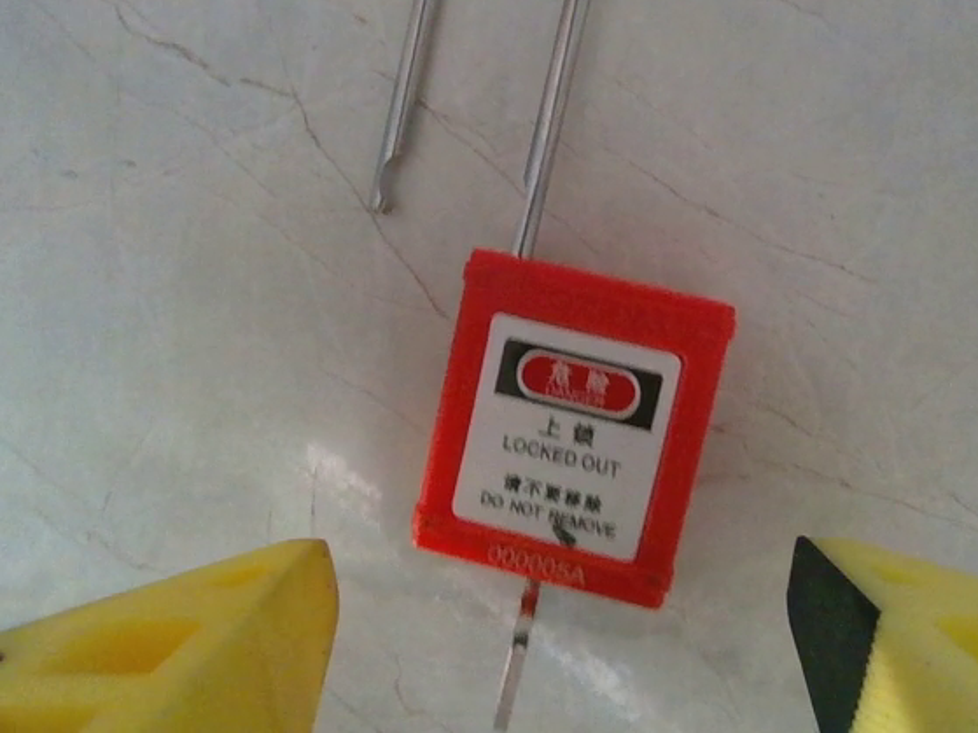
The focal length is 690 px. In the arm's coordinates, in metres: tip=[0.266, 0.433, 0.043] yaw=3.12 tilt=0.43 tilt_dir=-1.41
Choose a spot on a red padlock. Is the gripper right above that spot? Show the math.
Red padlock: at (581, 383)
Spot straight below the gripper: (565, 559)
Gap right in the image: about 0.002 m
Gap up in the image: about 0.026 m
Image right, in the arm's axes = (cos(yaw), sin(yaw)) = (cos(3.12), sin(3.12)) = (-1.000, 0.022)
Image up, in the arm's axes = (-sin(yaw), cos(yaw)) = (-0.022, -1.000)
Move = gap right * image right + gap up * image up = 0.002 * (-1.000, 0.022) + 0.026 * (-0.022, -1.000) = (-0.003, -0.026) m
New position = tip + move = (0.266, 0.433) + (-0.003, -0.026) = (0.263, 0.407) m
Distance to move = sqrt((-0.003)^2 + (-0.026)^2) = 0.026 m
Lined up (within 0.02 m)? 0.026 >= 0.02, so no
